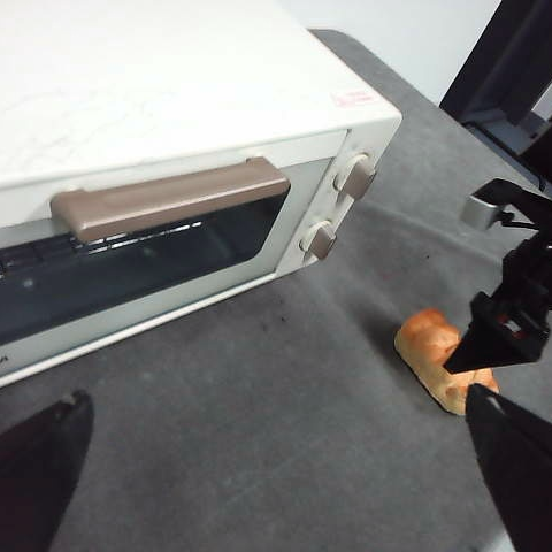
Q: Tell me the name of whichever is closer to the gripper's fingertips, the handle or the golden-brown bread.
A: the handle
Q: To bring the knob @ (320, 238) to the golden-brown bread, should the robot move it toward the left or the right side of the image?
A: right
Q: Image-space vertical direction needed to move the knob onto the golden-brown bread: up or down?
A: down
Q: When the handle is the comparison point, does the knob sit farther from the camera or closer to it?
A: farther
